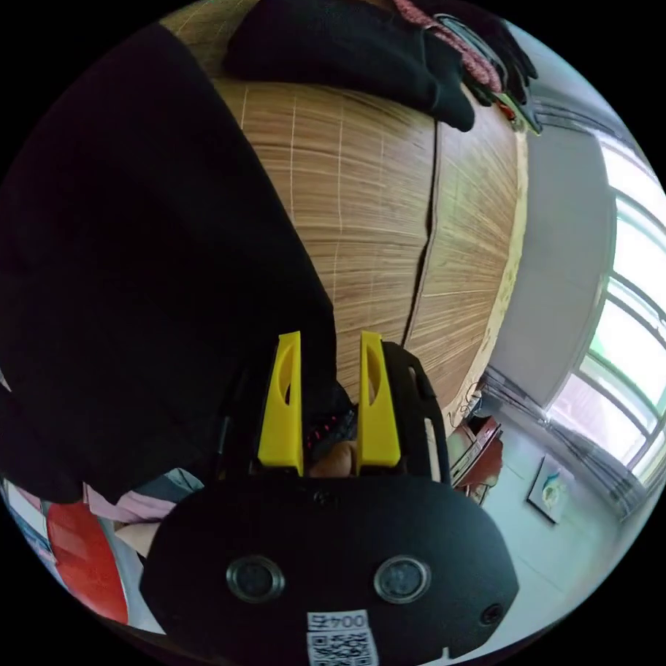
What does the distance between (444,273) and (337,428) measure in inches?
15.62

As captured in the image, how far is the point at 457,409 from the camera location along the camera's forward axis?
119.3 centimetres

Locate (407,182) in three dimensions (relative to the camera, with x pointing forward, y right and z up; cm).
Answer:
(25.3, 11.1, 22.8)

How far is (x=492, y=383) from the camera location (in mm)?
1657

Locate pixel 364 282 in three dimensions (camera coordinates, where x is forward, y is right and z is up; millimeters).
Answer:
(300, 47, 76)

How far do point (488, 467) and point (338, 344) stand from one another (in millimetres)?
1948

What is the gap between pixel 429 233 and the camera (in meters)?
0.323

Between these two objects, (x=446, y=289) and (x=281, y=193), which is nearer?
(x=281, y=193)

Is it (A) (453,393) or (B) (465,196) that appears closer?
(B) (465,196)

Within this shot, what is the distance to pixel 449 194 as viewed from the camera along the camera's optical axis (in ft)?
1.004

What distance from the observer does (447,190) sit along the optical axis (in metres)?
0.300

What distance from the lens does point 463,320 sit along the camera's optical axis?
0.580 metres

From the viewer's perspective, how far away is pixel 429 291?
40.0 cm

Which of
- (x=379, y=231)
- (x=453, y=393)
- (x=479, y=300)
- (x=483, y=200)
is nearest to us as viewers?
(x=379, y=231)

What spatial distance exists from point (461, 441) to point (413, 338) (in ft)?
4.823

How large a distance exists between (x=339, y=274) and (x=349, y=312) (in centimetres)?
6.3

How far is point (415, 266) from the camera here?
34.4 cm

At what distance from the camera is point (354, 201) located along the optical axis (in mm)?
232

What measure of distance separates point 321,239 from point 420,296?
249 millimetres

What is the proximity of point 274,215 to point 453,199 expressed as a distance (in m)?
0.354

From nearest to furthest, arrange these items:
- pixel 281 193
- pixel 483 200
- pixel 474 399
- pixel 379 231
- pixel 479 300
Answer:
pixel 281 193 < pixel 379 231 < pixel 483 200 < pixel 479 300 < pixel 474 399

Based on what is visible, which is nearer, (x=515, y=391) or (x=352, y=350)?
(x=352, y=350)

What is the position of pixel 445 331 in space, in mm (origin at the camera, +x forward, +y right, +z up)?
(529, 319, 9)
